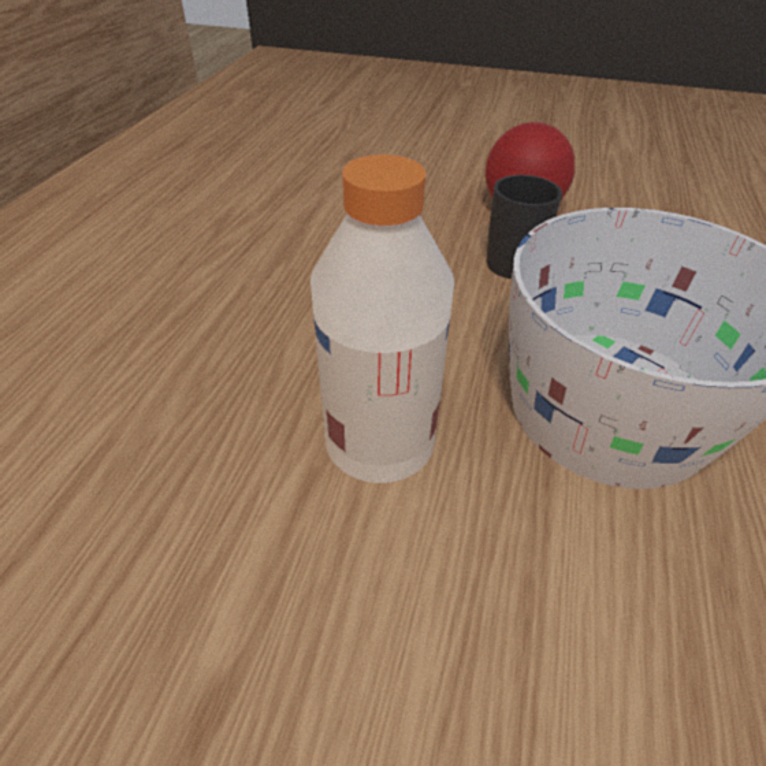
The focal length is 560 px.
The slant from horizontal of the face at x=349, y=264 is 60 deg.
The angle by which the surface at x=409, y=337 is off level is 90 deg.
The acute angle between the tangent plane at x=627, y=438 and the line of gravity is 10 deg.
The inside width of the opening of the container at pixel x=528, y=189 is 1.7 inches.
